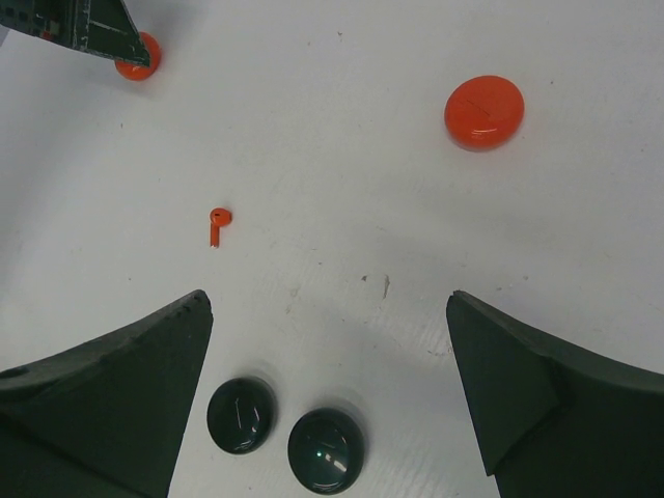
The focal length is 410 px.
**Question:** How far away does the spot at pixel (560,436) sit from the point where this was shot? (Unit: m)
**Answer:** ~0.077m.

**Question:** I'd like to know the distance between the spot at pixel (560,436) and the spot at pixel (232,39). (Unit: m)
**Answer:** ~0.406m.

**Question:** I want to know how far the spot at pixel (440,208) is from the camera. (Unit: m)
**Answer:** ~0.271m.

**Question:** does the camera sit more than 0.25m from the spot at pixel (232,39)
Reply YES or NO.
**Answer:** YES.

